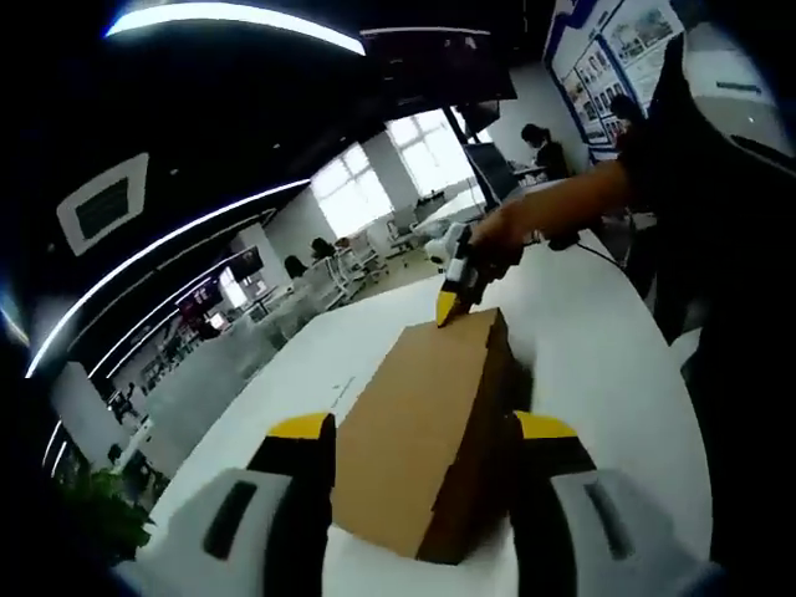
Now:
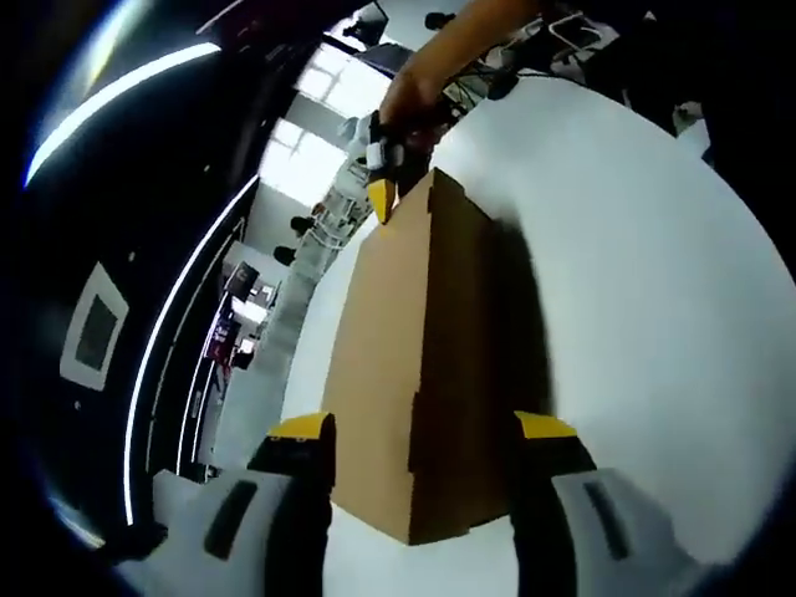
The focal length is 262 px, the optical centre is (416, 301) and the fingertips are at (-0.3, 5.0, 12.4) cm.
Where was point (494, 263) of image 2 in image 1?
[508, 392]
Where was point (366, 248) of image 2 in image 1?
[409, 335]
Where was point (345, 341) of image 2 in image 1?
[372, 400]
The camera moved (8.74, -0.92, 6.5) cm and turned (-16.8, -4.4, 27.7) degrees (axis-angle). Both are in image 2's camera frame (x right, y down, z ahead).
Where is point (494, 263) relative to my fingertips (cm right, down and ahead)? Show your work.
Same point in image 1: (508, 392)
Lens distortion: too large to triangulate
Depth by eye ≈ 24.6 cm
Right of the camera ≈ 7.6 cm
Down from the camera ≈ -3.7 cm
From the fingertips = (right, down, depth) − fingertips = (7.6, -3.7, 24.6) − (-0.3, 5.0, 12.4) = (7.9, -8.7, 12.2) cm
Is that point where the fingertips would close? no
